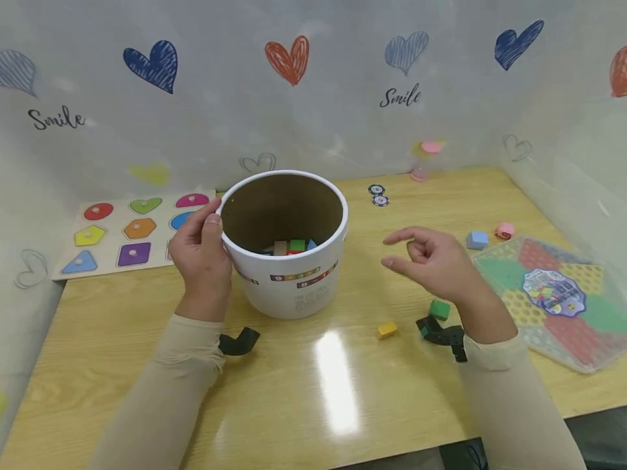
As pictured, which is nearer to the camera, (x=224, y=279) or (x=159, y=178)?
(x=224, y=279)

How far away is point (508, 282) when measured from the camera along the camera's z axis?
55.5 cm

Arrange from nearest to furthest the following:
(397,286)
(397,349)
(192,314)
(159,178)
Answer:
(192,314)
(397,349)
(397,286)
(159,178)

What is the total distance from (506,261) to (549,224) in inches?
7.66

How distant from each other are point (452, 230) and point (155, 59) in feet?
2.051

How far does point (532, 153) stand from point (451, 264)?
50.6 centimetres

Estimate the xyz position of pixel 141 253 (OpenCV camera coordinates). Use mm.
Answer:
(-339, 41, 615)

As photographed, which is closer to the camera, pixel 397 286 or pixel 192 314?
pixel 192 314

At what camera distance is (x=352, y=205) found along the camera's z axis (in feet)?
2.315

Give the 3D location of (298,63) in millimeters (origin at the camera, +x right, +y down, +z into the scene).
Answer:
(-25, -315, 512)

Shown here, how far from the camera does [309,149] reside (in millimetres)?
660

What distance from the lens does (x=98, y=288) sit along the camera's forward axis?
561 mm

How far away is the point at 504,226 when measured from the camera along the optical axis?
2.078 ft

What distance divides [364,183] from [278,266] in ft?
1.471

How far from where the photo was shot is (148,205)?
0.701 m

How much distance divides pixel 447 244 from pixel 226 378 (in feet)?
1.264

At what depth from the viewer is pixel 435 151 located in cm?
71.5

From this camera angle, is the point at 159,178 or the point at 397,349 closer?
the point at 397,349

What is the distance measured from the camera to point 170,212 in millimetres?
697

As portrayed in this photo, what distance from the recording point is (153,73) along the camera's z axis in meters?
0.487

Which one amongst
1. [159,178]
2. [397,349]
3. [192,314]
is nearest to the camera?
[192,314]

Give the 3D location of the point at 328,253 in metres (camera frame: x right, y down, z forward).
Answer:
(0.020, 0.028, 0.414)

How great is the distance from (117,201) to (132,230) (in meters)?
0.111
